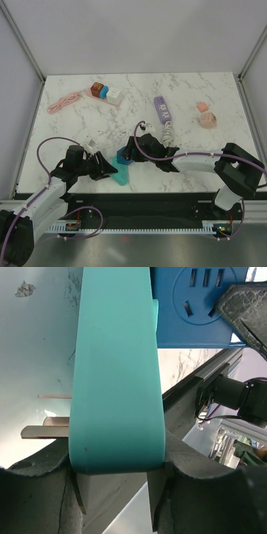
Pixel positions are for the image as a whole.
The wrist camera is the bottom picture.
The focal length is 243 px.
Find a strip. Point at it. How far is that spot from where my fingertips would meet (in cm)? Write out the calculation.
Where the fingertips would meet: at (118, 417), depth ≈ 14.9 cm
Strip: at (115, 361), depth ≈ 8.3 cm
Ahead = object depth - fingertip depth = 8.3 - 14.9 = -6.6 cm
Right of the fingertips ≈ 0.0 cm
Down from the fingertips ≈ -2.7 cm
Straight-line distance = √(ahead² + right² + down²) = √((-6.6)² + 0.0² + (-2.7)²) = 7.1 cm
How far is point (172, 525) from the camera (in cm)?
6.6
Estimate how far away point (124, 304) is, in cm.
9.4
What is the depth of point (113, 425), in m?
0.073
